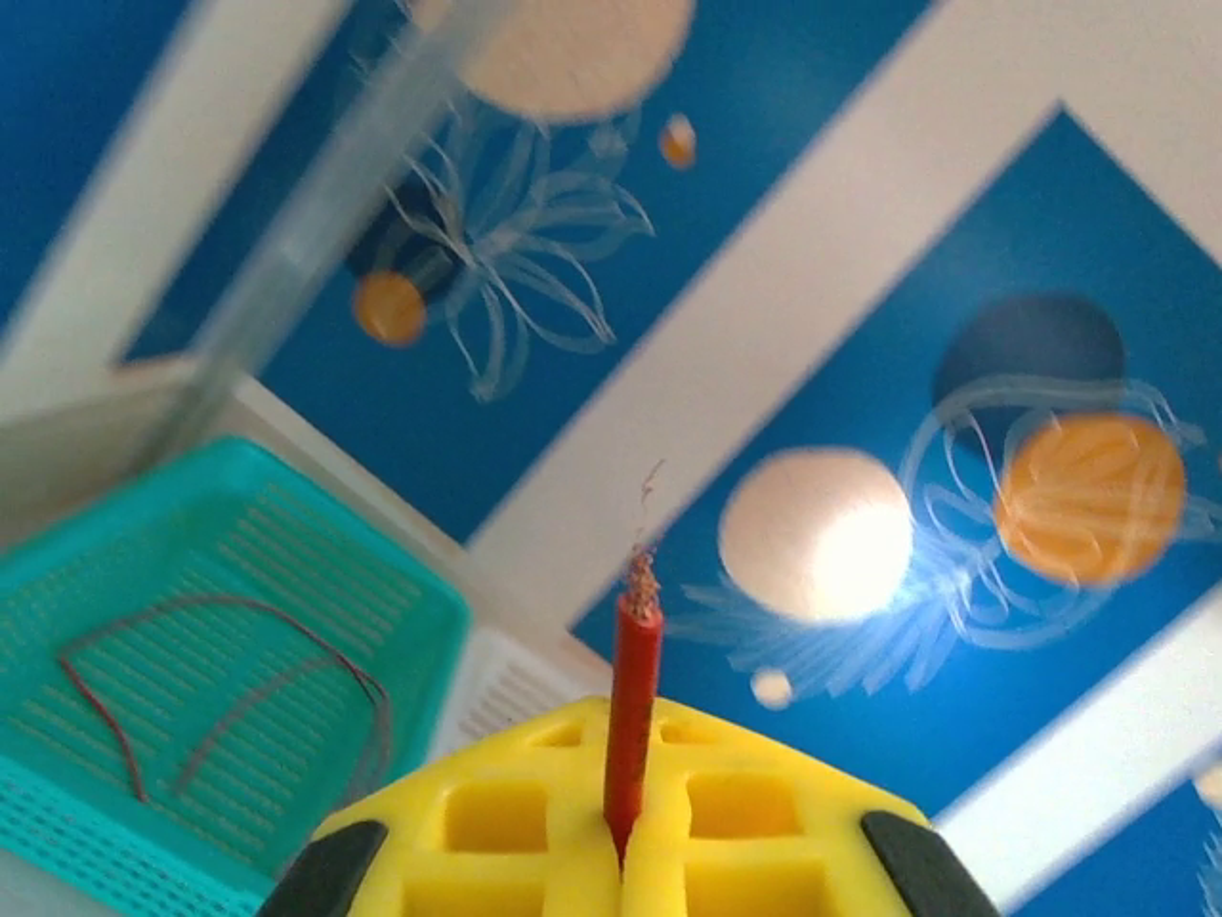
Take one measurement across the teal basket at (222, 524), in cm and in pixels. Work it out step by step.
True span ≈ 32.7 cm
Edge pixels: (54, 872), (331, 498)
Span in pixels = √((331 − 54)² + (872 − 498)²) = 465 px
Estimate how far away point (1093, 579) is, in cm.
67.7
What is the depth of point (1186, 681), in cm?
69.4
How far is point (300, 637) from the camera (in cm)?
64.8
